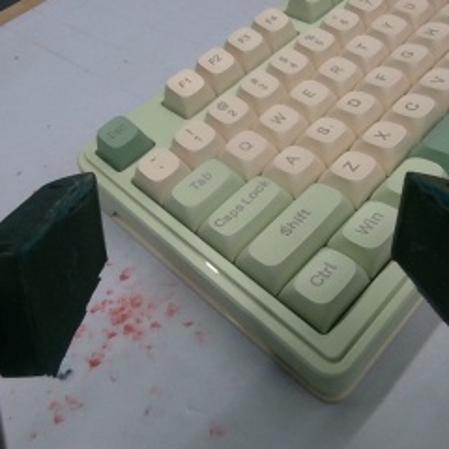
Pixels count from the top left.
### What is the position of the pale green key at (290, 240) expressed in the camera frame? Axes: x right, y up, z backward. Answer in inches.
(0.8, -0.2, -5.0)

